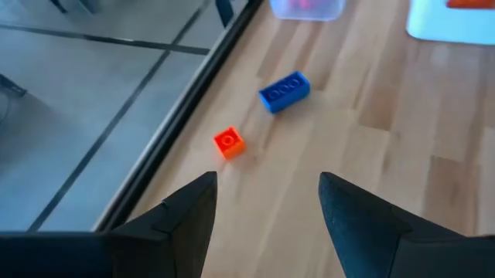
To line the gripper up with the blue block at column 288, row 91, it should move forty-two millimetres to the right and three millimetres up.
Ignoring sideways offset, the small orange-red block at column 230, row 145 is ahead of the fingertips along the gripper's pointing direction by two hundred four millimetres.
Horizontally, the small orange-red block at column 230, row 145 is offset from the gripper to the left.
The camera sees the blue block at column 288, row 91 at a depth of three hundred forty millimetres.
